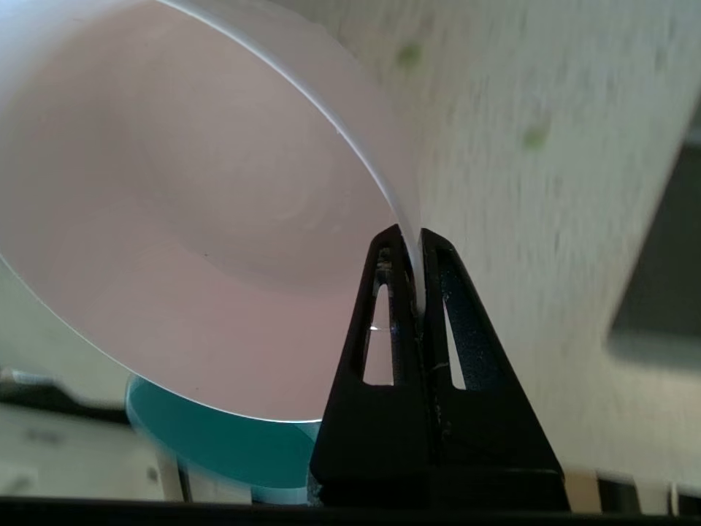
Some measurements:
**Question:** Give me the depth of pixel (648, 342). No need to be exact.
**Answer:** 0.22 metres.

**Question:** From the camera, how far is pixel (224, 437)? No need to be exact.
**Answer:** 0.30 metres.

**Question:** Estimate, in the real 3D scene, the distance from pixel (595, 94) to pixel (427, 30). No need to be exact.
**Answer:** 0.07 metres.

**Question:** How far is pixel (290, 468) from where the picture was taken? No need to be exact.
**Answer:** 0.28 metres.

